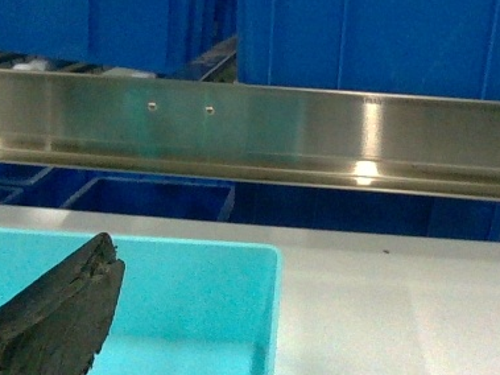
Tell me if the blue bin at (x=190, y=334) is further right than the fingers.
no
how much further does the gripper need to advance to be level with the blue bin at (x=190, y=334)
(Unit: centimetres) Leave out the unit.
21.4
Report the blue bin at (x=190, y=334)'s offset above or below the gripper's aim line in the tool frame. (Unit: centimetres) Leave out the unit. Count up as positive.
-29.2
